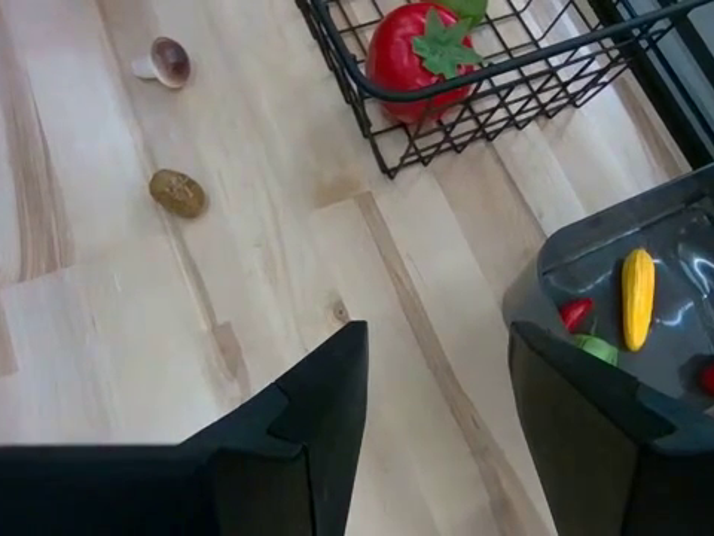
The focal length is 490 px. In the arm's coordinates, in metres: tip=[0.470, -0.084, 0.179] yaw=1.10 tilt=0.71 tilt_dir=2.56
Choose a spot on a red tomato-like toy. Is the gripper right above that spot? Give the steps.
Red tomato-like toy: pixel (412, 61)
Spot straight below the gripper: (394, 403)
Error right in the image ≈ 0.003 m
Error up in the image ≈ 0.183 m
Image right, in the arm's axes = (cos(yaw), sin(yaw)) = (cos(1.10), sin(1.10)) = (0.454, 0.891)
Image up, in the arm's axes = (-sin(yaw), cos(yaw)) = (-0.891, 0.454)
Move = error right × image right + error up × image up = 0.003 × (0.454, 0.891) + 0.183 × (-0.891, 0.454) = (-0.162, 0.086) m
Goal = tip + move = (0.470, -0.084) + (-0.162, 0.086) = (0.308, 0.002) m
Length of the move = √((-0.162)² + 0.086²) = 0.183 m
Lined up (within 0.02 m)? 0.183 ≥ 0.02, so no
